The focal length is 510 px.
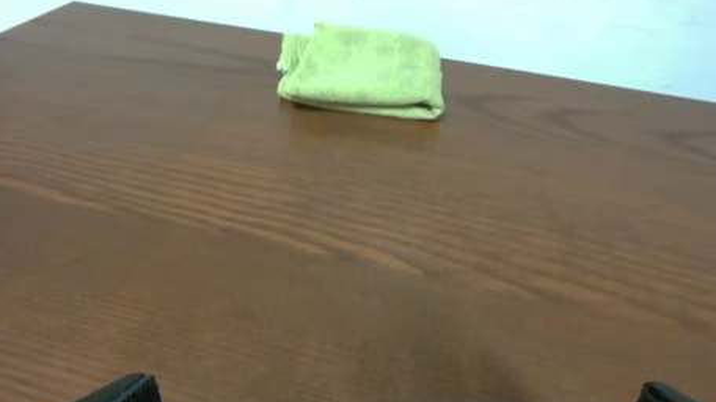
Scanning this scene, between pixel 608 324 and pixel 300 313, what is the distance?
7.23 inches

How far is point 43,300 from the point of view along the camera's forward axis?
30.0 centimetres

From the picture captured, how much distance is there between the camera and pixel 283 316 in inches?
11.59

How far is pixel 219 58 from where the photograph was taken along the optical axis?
1.868 feet

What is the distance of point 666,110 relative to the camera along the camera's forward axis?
1.713 feet

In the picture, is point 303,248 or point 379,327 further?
point 303,248

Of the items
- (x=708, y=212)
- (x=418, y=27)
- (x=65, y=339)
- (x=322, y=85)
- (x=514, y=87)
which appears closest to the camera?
(x=65, y=339)

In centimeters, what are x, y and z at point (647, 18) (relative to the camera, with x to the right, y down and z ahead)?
(31.5, -19.9, 54.0)

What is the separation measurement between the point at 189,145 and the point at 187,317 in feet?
0.608

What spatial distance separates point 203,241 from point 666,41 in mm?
528

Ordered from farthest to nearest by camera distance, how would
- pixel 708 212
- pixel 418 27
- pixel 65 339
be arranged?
1. pixel 418 27
2. pixel 708 212
3. pixel 65 339

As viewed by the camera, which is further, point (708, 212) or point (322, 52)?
point (322, 52)

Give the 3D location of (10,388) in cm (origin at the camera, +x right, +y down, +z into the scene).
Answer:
(-17.0, 9.2, 25.5)

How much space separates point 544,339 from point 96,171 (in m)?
0.341

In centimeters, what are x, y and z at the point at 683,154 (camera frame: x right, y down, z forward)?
(30.2, -4.3, 45.3)

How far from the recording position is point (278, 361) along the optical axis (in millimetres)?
270

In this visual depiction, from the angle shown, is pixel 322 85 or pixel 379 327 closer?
pixel 379 327

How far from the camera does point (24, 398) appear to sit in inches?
9.91

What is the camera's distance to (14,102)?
1.573ft

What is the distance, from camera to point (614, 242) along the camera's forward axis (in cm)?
35.2

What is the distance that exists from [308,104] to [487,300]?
0.878 feet

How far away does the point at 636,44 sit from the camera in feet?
1.823

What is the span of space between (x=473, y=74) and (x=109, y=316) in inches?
17.29
